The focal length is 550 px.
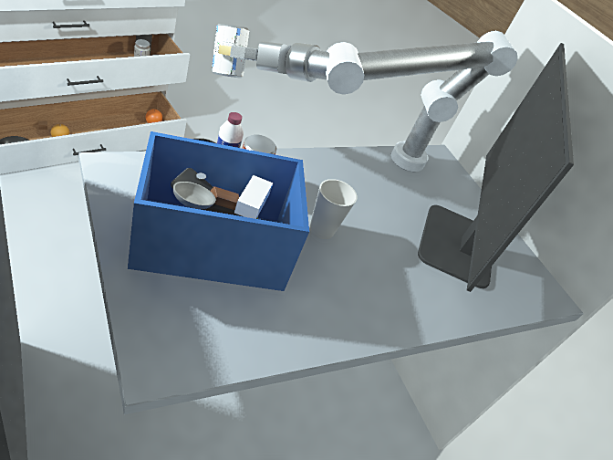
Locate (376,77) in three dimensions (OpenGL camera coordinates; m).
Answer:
(0.142, 0.313, -1.138)

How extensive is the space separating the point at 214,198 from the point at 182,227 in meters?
0.099

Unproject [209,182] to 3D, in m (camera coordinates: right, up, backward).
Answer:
(-0.198, 0.098, -1.106)

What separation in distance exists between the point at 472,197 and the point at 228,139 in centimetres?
67.8

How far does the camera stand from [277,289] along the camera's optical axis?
106.4cm

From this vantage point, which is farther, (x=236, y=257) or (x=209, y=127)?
(x=209, y=127)

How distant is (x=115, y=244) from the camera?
3.366 feet

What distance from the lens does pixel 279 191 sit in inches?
44.73

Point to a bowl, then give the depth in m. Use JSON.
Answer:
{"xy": [193, 195], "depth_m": 1.010}

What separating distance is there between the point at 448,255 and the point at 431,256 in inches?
1.77

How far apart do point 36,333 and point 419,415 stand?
4.089 ft

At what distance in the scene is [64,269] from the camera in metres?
1.810

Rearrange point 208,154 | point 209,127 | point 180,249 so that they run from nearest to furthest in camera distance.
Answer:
point 180,249 → point 208,154 → point 209,127

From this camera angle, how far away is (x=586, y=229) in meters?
1.262

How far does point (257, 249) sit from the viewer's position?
979 millimetres

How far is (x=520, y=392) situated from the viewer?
2029 millimetres

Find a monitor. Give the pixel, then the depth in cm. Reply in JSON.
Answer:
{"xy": [507, 182], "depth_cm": 112.5}

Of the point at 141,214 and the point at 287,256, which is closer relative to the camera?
the point at 141,214

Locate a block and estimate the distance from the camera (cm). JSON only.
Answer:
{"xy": [254, 197], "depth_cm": 102.5}

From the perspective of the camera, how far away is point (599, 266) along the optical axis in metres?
1.240
